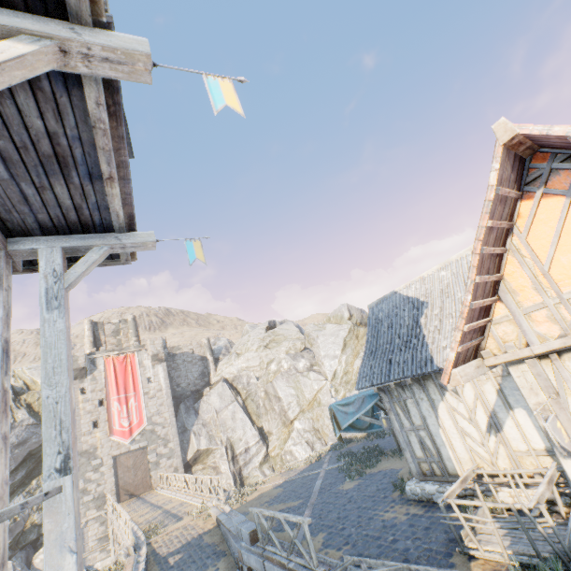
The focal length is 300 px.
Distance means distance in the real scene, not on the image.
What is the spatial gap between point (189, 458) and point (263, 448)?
779cm

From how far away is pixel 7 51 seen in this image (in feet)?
6.48

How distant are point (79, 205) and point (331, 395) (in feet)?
98.5

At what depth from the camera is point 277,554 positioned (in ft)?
27.3

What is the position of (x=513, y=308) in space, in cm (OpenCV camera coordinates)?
(372, 38, 485)

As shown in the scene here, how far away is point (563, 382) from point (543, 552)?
329cm

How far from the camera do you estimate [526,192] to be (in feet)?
15.3

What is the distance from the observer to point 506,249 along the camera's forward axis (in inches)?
190

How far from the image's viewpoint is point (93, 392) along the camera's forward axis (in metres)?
30.0

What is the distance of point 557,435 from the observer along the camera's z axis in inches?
163

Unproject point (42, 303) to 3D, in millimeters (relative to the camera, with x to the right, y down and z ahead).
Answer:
(-3048, 224, 3781)

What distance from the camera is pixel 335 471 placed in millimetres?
14800

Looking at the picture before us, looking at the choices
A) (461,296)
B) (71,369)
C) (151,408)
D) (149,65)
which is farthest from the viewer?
(151,408)

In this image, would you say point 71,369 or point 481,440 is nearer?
point 71,369

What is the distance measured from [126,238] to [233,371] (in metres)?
36.7

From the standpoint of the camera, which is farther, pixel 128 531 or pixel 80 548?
pixel 128 531

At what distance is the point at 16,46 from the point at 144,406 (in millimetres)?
35217

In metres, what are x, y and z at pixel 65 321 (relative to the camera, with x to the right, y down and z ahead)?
(-2.76, 0.46, 3.79)

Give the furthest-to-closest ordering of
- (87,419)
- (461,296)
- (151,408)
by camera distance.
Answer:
(151,408) > (87,419) > (461,296)

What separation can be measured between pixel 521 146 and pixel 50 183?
20.2ft

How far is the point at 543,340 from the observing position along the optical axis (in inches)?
181

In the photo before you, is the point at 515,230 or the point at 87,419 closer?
the point at 515,230

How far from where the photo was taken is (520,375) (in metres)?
5.03
